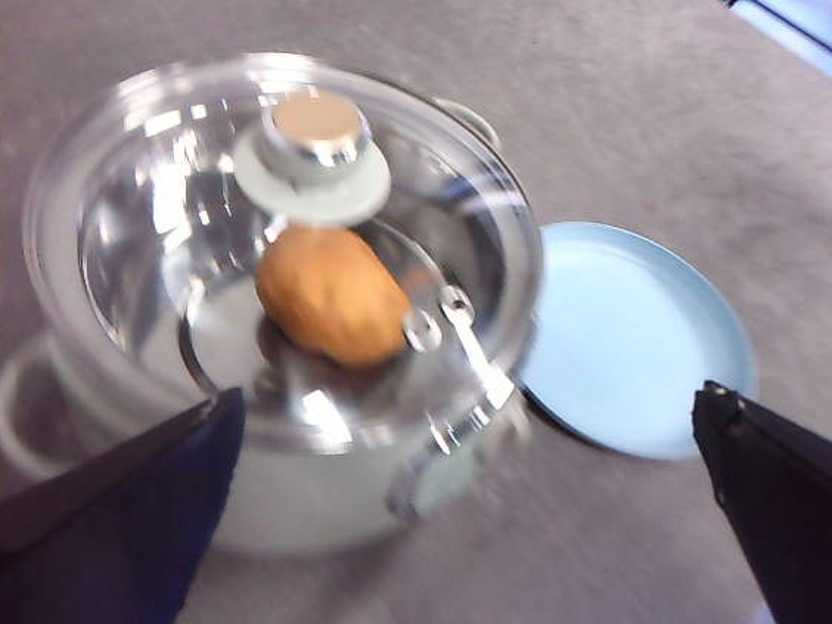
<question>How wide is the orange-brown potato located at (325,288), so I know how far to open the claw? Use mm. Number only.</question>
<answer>64</answer>
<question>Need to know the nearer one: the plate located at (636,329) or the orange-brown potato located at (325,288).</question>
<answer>orange-brown potato</answer>
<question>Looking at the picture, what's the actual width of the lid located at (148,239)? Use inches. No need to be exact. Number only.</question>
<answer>9</answer>
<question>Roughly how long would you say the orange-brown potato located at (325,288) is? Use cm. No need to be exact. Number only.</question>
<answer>9</answer>
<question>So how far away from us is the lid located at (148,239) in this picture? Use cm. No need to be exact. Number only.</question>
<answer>36</answer>
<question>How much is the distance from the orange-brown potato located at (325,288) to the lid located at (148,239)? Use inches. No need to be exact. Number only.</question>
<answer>4</answer>
